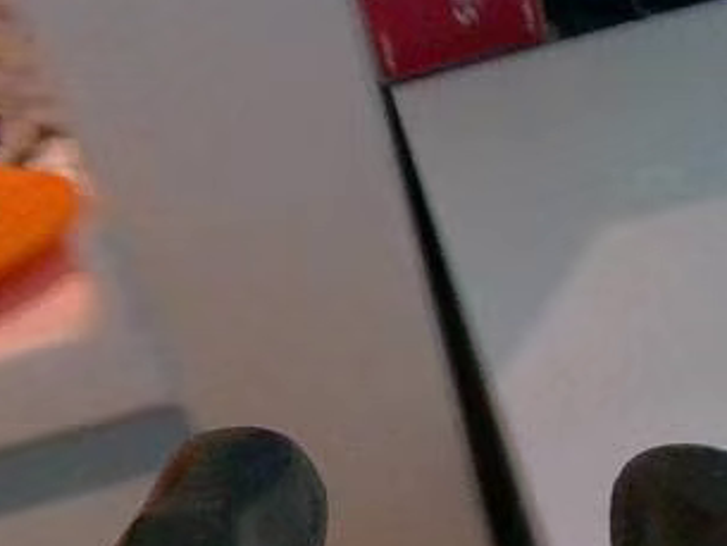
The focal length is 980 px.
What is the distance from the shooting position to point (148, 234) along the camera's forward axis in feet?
0.957

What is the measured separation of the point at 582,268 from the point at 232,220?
200 mm

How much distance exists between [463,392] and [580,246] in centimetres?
9.8

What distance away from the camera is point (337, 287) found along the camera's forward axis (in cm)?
30.0

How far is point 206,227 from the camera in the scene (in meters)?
0.291

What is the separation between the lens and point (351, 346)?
311 mm

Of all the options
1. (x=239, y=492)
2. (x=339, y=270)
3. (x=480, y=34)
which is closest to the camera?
(x=239, y=492)

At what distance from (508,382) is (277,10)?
175 millimetres

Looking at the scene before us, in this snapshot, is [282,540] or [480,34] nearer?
[282,540]

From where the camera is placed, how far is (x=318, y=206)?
0.287 metres

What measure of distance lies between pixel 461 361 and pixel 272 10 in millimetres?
208

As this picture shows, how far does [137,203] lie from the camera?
287mm

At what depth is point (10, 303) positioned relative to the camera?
1.166ft

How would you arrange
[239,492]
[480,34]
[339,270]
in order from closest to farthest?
1. [239,492]
2. [339,270]
3. [480,34]

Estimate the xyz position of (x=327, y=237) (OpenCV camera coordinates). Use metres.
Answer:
(-0.010, -0.010, 0.292)

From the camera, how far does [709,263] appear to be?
405mm

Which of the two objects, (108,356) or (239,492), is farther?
(108,356)

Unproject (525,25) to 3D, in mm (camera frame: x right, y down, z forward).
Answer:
(140, -211, 864)

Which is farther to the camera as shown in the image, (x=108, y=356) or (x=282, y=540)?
(x=108, y=356)

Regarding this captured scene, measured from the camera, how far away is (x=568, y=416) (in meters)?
0.338

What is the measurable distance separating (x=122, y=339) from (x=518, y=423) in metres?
0.139

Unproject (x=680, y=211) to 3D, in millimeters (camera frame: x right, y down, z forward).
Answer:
(149, -28, 459)
